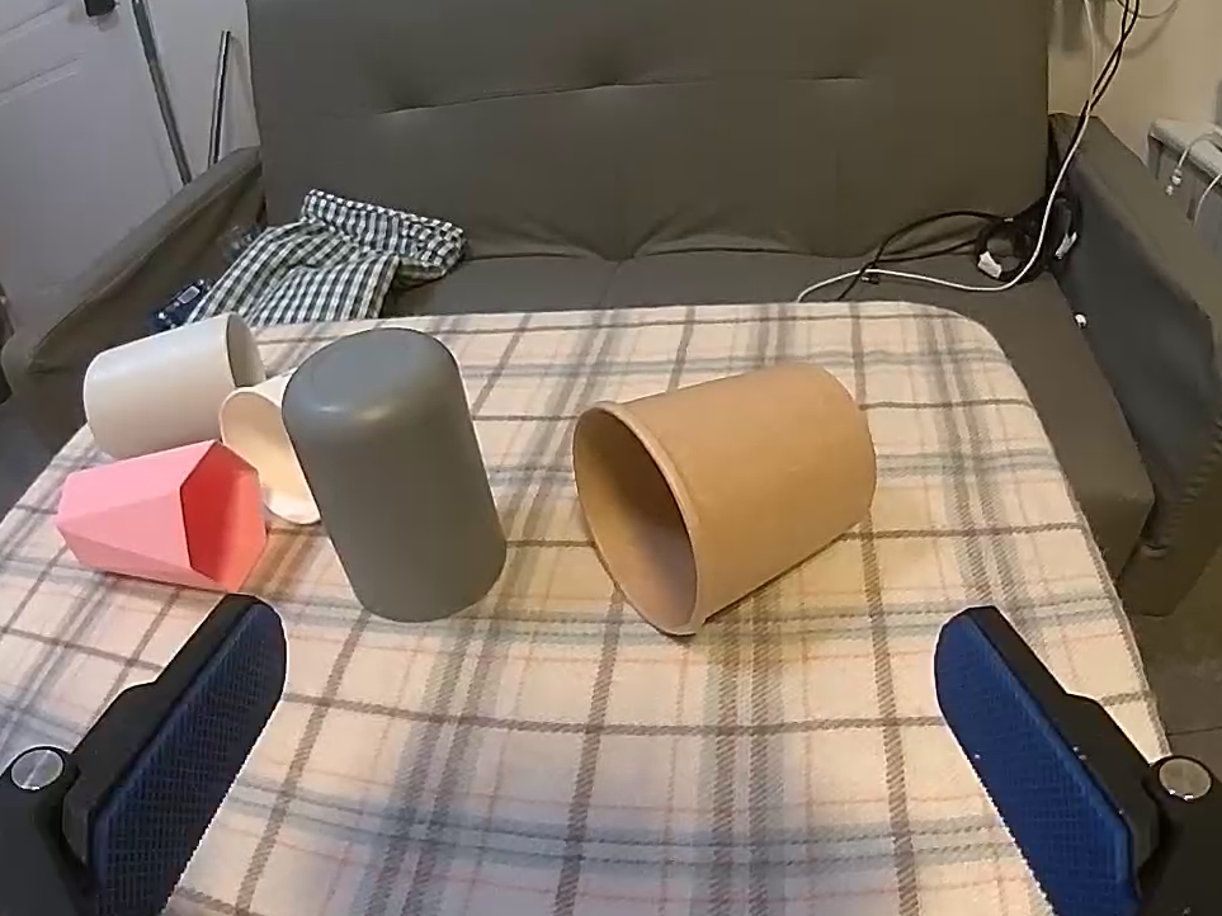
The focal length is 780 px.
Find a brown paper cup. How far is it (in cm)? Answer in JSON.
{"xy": [716, 486], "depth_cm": 24.4}
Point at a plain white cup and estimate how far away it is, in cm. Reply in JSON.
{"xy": [250, 416], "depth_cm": 33.8}
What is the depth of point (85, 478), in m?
0.313
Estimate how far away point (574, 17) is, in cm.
94.2
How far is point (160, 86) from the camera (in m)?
1.101
